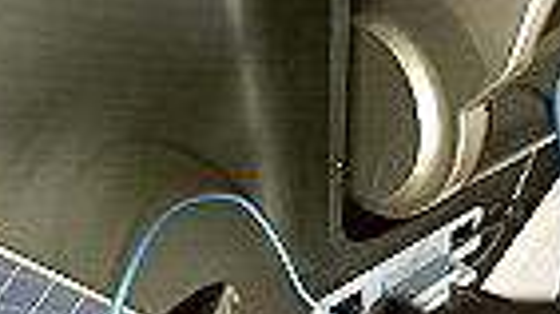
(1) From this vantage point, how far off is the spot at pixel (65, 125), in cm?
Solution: 15.7 cm
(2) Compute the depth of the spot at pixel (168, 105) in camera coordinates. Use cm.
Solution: 17.8 cm
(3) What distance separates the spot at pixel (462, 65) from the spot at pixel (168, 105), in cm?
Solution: 13.4 cm
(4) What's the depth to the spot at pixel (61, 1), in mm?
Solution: 145 mm
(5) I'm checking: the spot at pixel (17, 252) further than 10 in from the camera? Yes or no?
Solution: no
